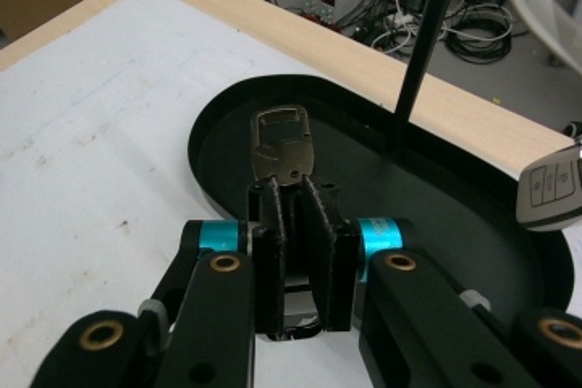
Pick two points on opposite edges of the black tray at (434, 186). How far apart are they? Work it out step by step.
True span ≈ 29.2 cm
Edges: (198, 118), (571, 262)
Span in pixels = √((571 - 198)² + (262 - 118)²) = 400 px
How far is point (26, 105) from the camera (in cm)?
40.2
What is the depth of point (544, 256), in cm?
24.0
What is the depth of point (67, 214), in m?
0.32
